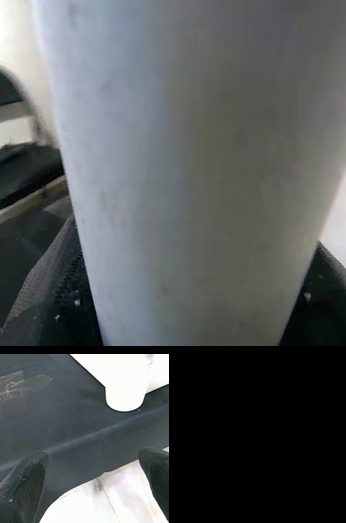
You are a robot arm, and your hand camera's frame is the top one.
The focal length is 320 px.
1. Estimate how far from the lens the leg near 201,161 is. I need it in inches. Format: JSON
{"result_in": 2.0}
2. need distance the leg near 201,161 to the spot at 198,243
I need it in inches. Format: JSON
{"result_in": 0.6}
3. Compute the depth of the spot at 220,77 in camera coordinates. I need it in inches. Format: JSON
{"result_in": 1.8}
